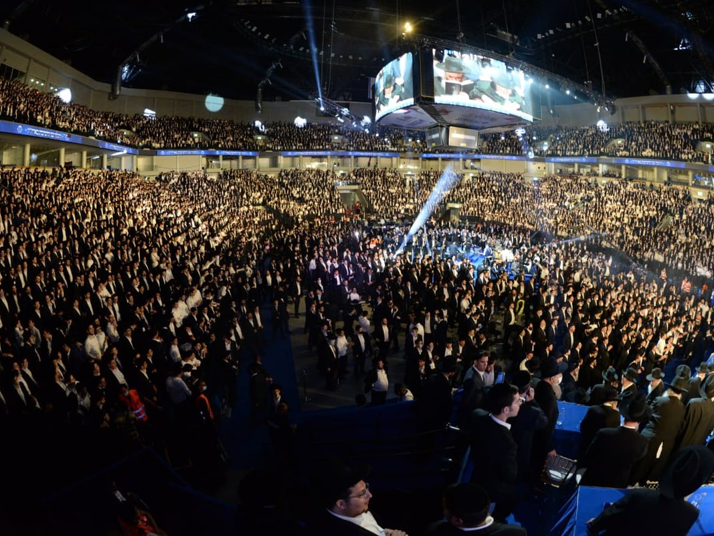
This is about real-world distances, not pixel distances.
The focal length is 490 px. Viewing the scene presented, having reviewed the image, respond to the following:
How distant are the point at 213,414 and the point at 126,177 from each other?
933 inches

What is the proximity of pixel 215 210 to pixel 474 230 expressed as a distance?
1400 cm

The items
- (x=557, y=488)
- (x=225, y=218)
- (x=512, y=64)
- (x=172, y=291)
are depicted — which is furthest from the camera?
(x=225, y=218)

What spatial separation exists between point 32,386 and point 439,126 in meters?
19.2

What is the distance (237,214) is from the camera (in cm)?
2651

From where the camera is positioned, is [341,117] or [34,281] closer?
[34,281]

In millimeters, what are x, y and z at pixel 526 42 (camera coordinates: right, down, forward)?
(10978, -14534, 31649)

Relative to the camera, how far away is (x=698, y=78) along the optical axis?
112 feet

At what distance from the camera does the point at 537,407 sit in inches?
164

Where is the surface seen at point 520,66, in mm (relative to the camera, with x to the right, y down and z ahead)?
(6449, -7905, 19280)

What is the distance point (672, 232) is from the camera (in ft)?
79.3

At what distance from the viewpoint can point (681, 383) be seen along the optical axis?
5027mm

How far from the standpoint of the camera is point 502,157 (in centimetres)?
4598

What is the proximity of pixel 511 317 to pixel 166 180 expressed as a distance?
2597 centimetres

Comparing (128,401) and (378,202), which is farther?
(378,202)

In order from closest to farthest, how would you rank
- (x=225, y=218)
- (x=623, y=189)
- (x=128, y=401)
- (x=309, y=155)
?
1. (x=128, y=401)
2. (x=225, y=218)
3. (x=623, y=189)
4. (x=309, y=155)

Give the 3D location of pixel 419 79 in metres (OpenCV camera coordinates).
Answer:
(2.27, -6.77, 17.72)

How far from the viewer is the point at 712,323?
41.3ft

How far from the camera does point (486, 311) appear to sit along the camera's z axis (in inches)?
498

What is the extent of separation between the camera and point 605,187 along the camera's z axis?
34610mm

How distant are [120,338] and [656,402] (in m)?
7.31

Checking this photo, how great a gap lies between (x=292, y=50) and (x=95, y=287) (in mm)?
28208

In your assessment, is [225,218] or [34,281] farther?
[225,218]
